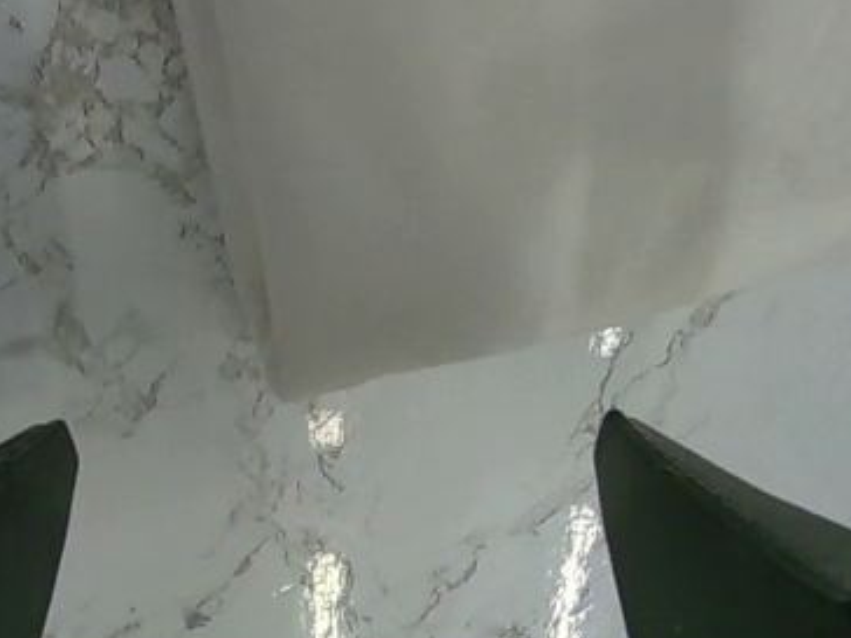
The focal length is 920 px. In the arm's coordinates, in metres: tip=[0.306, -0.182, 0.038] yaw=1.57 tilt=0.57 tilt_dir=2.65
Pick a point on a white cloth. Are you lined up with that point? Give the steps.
White cloth: at (569, 47)
Where the gripper would land: (292, 382)
Gap right in the image ≈ 0.049 m
Gap up in the image ≈ 0.059 m
Image right, in the arm's axes = (cos(yaw), sin(yaw)) = (cos(1.57), sin(1.57)) = (0.001, 1.000)
Image up, in the arm's axes = (-sin(yaw), cos(yaw)) = (-1.000, 0.001)
Move = gap right · image right + gap up · image up = 0.049 · (0.001, 1.000) + 0.059 · (-1.000, 0.001) = (-0.059, 0.049) m
Goal = tip + move = (0.306, -0.182) + (-0.059, 0.049) = (0.247, -0.133) m
Distance to move = √((-0.059)² + 0.049²) = 0.077 m
Lined up (within 0.02 m)? 0.077 ≥ 0.02, so no
